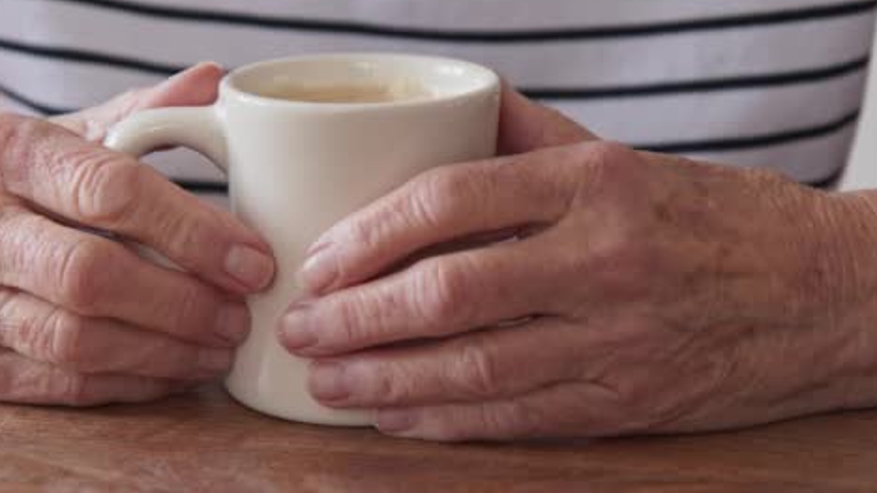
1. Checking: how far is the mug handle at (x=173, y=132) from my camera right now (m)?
Roughly 0.624 metres
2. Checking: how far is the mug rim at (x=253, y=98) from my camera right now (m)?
Roughly 0.598 metres
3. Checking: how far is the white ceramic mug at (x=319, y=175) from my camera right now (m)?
Roughly 0.597 metres
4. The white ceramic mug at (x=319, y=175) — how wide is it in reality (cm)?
Roughly 7.2 centimetres
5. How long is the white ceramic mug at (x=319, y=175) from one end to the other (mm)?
Roughly 110 millimetres
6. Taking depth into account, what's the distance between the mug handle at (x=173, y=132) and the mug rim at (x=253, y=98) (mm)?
Roughly 37 millimetres
